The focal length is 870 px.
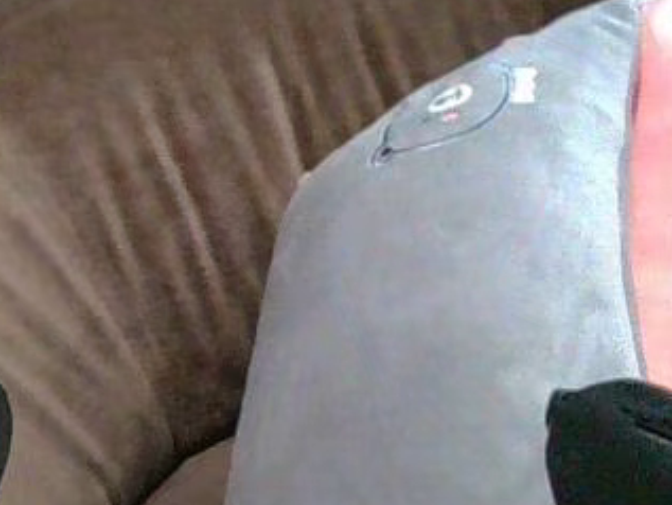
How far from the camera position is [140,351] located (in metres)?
0.615

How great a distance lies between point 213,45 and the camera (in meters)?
0.655

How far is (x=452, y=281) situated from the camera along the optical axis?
0.427m

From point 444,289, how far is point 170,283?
26.4 cm

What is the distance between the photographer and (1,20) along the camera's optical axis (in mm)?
602

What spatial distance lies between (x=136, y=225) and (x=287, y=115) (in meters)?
0.146

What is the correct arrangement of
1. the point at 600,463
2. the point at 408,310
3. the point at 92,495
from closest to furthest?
the point at 600,463 → the point at 408,310 → the point at 92,495

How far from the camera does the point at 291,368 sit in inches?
17.96

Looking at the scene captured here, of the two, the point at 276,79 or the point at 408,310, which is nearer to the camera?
the point at 408,310

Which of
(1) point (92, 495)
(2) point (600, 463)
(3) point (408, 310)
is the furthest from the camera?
(1) point (92, 495)

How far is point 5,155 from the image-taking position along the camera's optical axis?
1.840ft

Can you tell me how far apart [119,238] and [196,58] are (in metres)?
0.147

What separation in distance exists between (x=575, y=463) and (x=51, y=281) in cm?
50.7

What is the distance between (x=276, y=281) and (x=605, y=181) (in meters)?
0.186

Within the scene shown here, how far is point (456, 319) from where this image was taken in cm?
41.4

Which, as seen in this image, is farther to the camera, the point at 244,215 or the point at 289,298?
the point at 244,215

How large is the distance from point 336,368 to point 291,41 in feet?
1.078

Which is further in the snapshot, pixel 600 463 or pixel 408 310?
pixel 408 310

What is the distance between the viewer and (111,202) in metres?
0.603

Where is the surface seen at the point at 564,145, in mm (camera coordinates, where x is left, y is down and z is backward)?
(-114, -53, -468)

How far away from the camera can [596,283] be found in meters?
0.426

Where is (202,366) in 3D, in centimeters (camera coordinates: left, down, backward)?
(10.2, 8.7, -65.8)

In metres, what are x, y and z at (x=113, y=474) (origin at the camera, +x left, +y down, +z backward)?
(0.156, 0.156, -0.590)
